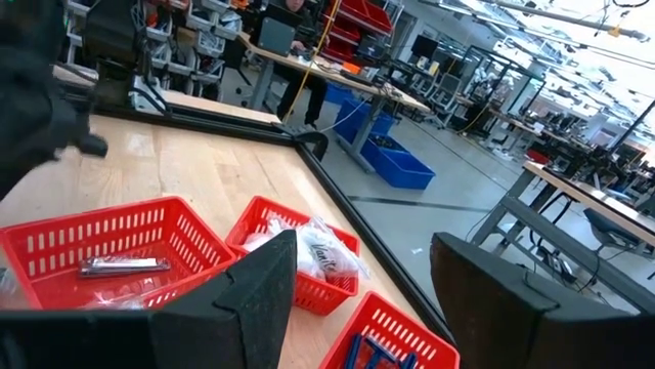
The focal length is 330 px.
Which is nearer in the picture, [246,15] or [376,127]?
[246,15]

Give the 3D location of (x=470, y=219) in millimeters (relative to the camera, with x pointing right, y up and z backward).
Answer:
(1339, -328, -3142)

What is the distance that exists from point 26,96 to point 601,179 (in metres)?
3.243

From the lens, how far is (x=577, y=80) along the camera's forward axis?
4.530 meters

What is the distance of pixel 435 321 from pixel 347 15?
4.151m

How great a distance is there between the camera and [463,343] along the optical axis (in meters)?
0.085

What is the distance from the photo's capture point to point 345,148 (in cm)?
330.6

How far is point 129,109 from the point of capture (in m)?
0.561

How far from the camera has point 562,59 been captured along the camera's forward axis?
14.952ft

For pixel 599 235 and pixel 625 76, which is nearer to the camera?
pixel 599 235

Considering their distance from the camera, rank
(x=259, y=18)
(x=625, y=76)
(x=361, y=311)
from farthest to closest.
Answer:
(x=625, y=76)
(x=259, y=18)
(x=361, y=311)

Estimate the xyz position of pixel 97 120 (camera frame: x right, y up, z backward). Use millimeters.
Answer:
(-372, 104, -526)

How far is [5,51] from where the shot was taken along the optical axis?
9.60 inches

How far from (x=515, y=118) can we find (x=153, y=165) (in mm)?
5433

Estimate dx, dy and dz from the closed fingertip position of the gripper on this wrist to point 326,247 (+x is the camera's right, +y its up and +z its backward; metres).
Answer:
(-0.014, -0.052, -0.270)

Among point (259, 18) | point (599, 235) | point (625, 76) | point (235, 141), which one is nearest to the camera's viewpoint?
point (235, 141)

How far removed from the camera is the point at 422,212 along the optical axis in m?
2.821

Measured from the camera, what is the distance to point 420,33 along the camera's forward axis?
16.510 feet

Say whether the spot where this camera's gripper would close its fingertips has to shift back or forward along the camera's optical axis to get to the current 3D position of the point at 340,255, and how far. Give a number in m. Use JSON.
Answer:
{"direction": "forward", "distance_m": 0.271}

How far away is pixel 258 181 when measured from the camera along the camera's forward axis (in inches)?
22.66

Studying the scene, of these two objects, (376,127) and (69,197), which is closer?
(69,197)

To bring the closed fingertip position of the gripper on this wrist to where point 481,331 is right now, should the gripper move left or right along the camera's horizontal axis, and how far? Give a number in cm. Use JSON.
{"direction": "right", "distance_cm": 2.4}

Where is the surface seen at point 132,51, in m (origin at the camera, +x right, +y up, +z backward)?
(-0.307, 0.208, -0.510)

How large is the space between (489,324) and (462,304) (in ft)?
0.036

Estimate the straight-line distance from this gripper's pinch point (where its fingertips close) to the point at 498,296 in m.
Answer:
0.048

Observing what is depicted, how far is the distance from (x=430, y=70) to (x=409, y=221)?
3.275 m

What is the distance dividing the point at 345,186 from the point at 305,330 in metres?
2.300
